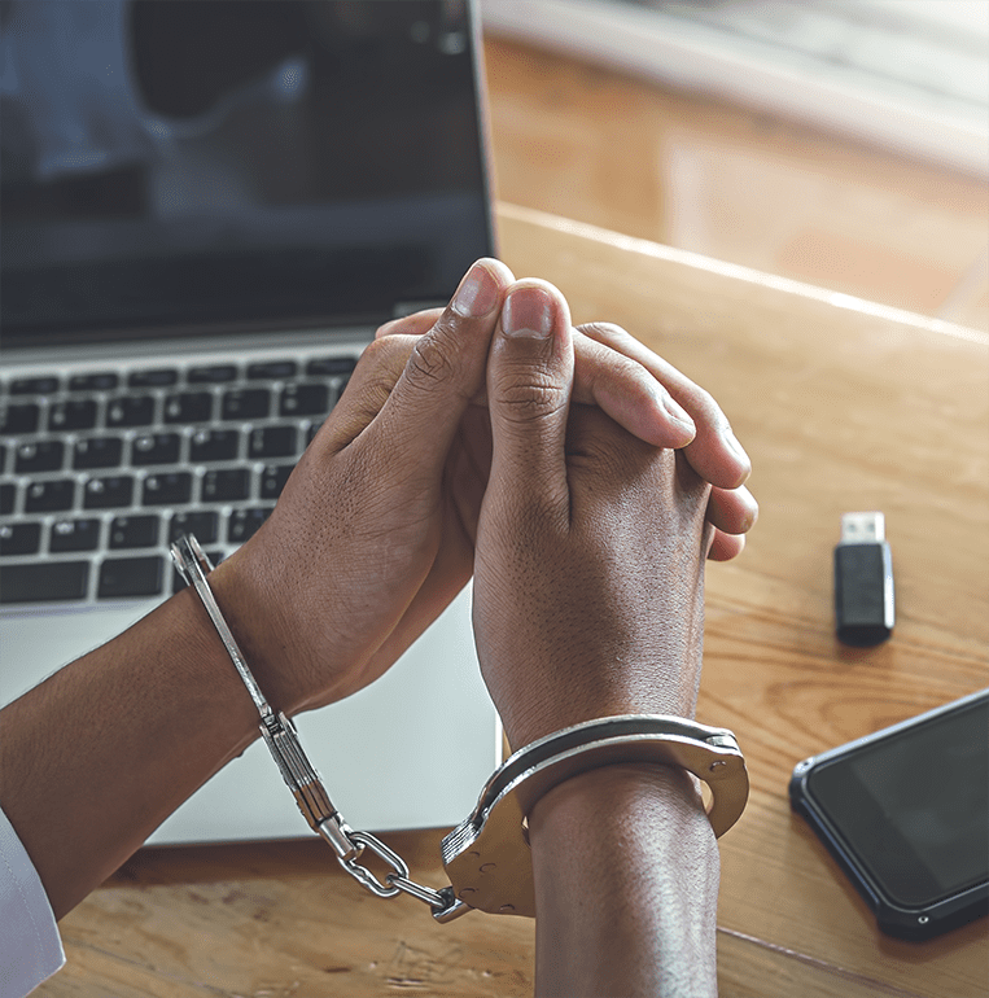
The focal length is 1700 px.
Work out how far the usb connector near (863,581) is from the camera's viewpoint. Answer: ~55.4 centimeters
Please, the length of the keyboard key near (131,577)? Answer: ~2.2 centimeters
Do you know how wide the keyboard key near (131,577) is? Answer: ~1.3 centimeters
Can I get the width of the usb connector near (863,581)? Answer: ~1.9 centimeters
please estimate depth for the keyboard key near (131,577) Answer: ~57.3 centimeters
